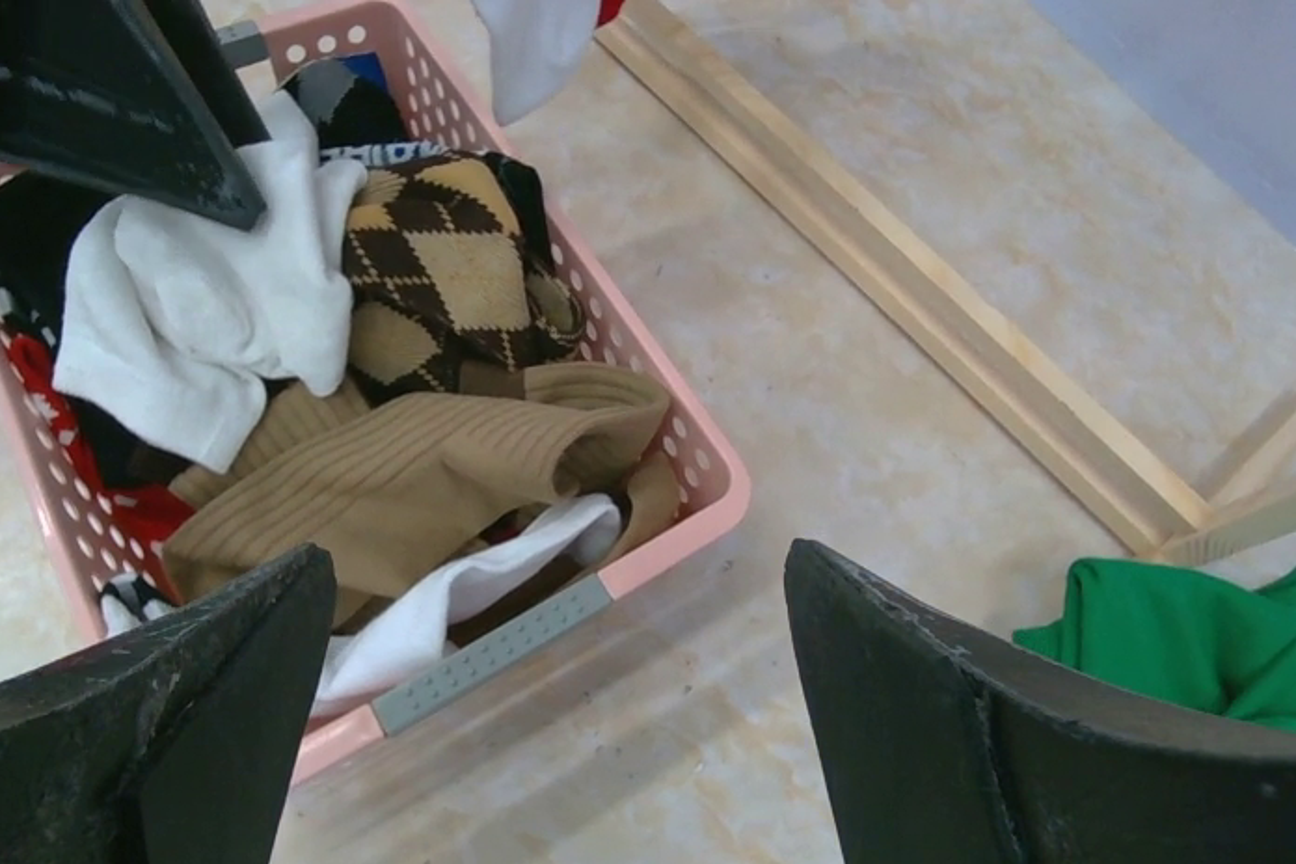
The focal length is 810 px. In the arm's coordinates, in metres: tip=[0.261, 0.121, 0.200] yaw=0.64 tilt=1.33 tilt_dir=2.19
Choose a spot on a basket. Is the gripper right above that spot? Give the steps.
Basket: at (721, 483)
Spot straight below the gripper: (516, 716)
Offset right in the picture ≈ 0.066 m
Offset up in the picture ≈ 0.068 m
Picture right, in the arm's axes = (cos(yaw), sin(yaw)) = (cos(0.64), sin(0.64)) = (0.802, 0.597)
Picture up, in the arm's axes = (-sin(yaw), cos(yaw)) = (-0.597, 0.802)
Move = offset right × picture right + offset up × picture up = 0.066 × (0.802, 0.597) + 0.068 × (-0.597, 0.802) = (0.012, 0.094) m
Goal = tip + move = (0.261, 0.121) + (0.012, 0.094) = (0.273, 0.215) m
Distance to move = √(0.012² + 0.094²) = 0.095 m
Lined up (within 0.02 m)? 0.095 ≥ 0.02, so no
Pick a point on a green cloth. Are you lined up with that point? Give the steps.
Green cloth: at (1224, 650)
Spot straight below the gripper: (516, 716)
Offset right in the picture ≈ 0.265 m
Offset up in the picture ≈ 0.020 m
Picture right, in the arm's axes = (cos(yaw), sin(yaw)) = (cos(0.64), sin(0.64)) = (0.802, 0.597)
Picture up, in the arm's axes = (-sin(yaw), cos(yaw)) = (-0.597, 0.802)
Move = offset right × picture right + offset up × picture up = 0.265 × (0.802, 0.597) + 0.020 × (-0.597, 0.802) = (0.201, 0.174) m
Goal = tip + move = (0.261, 0.121) + (0.201, 0.174) = (0.462, 0.295) m
Distance to move = √(0.201² + 0.174²) = 0.266 m
Lined up (within 0.02 m)? 0.266 ≥ 0.02, so no
